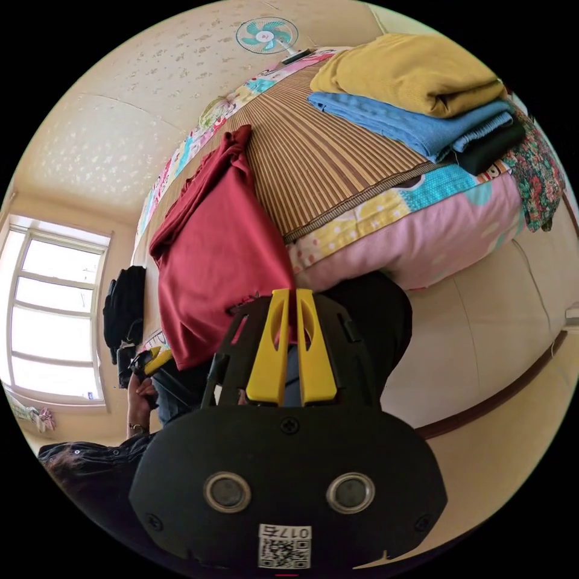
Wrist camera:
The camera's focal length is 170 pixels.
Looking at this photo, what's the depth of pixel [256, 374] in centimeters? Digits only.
7
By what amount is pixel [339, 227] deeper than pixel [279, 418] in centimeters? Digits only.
16
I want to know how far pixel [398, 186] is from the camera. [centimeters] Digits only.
16
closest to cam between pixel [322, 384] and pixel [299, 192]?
pixel [322, 384]
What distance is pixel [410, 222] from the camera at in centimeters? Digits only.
16
